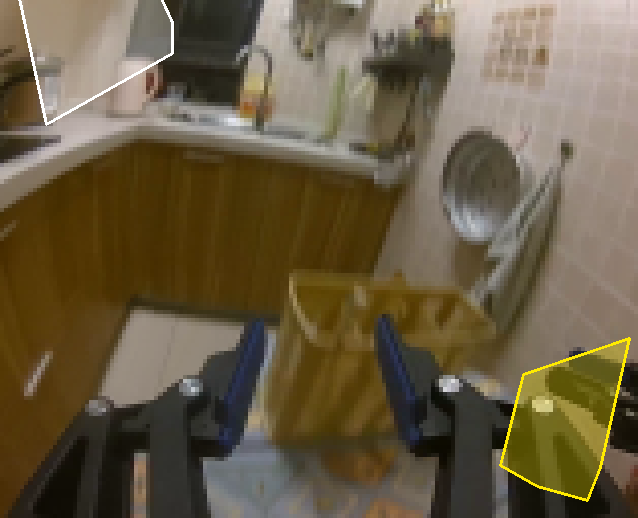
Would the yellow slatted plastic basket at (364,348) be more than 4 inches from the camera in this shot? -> yes
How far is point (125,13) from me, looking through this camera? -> 39.8 inches
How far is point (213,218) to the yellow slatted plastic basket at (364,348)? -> 42.1 inches
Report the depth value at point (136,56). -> 49.2 inches
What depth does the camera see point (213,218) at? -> 45.8 inches
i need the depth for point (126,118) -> 38.6 inches
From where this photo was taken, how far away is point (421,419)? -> 2.9 inches
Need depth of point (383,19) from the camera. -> 47.6 inches
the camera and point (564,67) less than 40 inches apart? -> yes
